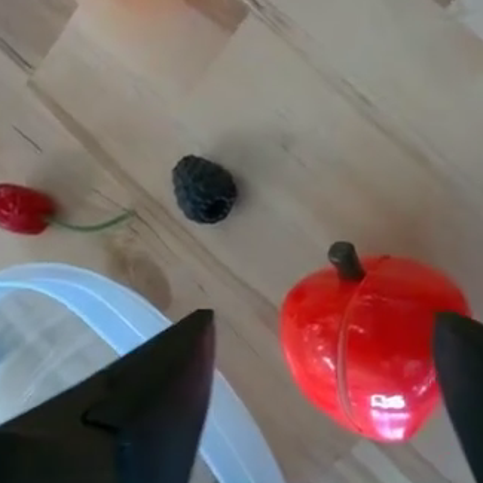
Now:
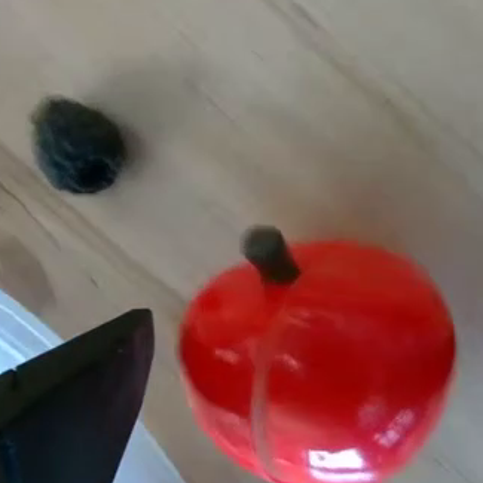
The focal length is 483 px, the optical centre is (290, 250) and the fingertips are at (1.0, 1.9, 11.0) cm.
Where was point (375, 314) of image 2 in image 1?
[417, 301]
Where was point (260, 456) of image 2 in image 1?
[340, 397]
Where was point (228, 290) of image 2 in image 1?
[314, 285]
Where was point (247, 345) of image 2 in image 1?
[330, 320]
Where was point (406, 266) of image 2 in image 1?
[437, 272]
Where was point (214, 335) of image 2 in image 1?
[305, 314]
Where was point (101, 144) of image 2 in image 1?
[222, 188]
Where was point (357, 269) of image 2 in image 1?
[404, 270]
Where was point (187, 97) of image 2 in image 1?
[282, 155]
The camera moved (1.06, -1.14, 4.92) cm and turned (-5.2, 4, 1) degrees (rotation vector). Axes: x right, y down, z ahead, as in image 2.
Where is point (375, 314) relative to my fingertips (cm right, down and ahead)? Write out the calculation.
Same point in image 1: (417, 301)
Lens distortion: small
Without the rotation = (417, 301) rotated by (5.2, -4, -1) degrees = (381, 255)
Disparity in y = 255 - 314 = -59 px
Pixels from centre = 255 - 250 = 5 px
Depth = (focal length * move down - pixels from centre * move ahead) / disparity = (483 * (-1.14) - 5 * 4.92) / (-59) = (-550.62 - 24.6) / (-59) = -575.22 / (-59) = 9.7 cm
Right of the camera = (x - centre x) * depth / focal length = (375 - 290) * 9.7 / 483 = 1.7 cm
Down from the camera = (y - centre y) * depth / focal length = (314 - 250) * 9.7 / 483 = 1.3 cm
Offset = (right, down, depth) - fingertips = (1.7, 1.3, 9.7) - (1.0, 1.9, 11.0) = (0.7, -0.6, -1.3) cm
If I closed now, would that point be between the fingertips? yes
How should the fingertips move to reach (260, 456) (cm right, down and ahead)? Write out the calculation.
Same point in image 1: (340, 397)
Lens distortion: small
Without the rotation = (340, 397) rotated by (5.2, -4, -1) degrees = (307, 349)
Disparity in y = 349 - 456 = -107 px
Pixels from centre = 349 - 250 = 99 px
Depth = (focal length * move down - pixels from centre * move ahead) / disparity = (483 * (-1.14) - 99 * 4.92) / (-107) = (-550.62 - 487.08) / (-107) = -1037.7 / (-107) = 9.7 cm
Right of the camera = (x - centre x) * depth / focal length = (260 - 290) * 9.7 / 483 = -0.6 cm
Down from the camera = (y - centre y) * depth / focal length = (456 - 250) * 9.7 / 483 = 4.1 cm
Offset = (right, down, depth) - fingertips = (-0.6, 4.1, 9.7) - (1.0, 1.9, 11.0) = (-1.6, 2.2, -1.3) cm
If I closed now, would that point be between the fingertips? maybe
